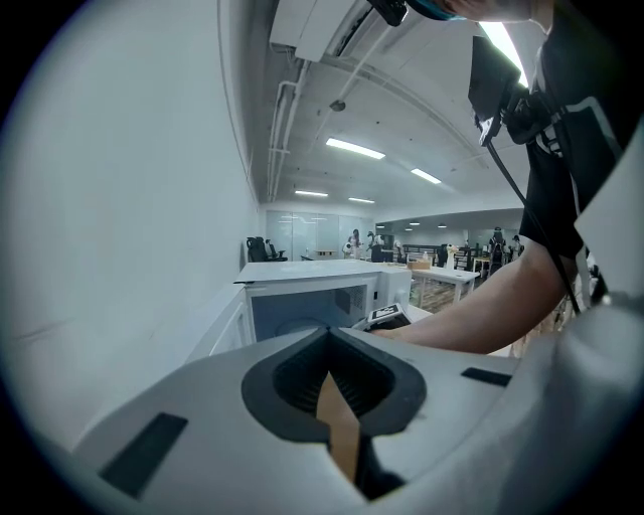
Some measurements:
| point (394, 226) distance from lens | 207.0 in. |
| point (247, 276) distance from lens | 12.2 in. |
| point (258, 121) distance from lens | 83.7 in. |
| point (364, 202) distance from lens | 207.2 in. |
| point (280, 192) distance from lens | 195.2 in. |
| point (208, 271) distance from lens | 32.8 in. |
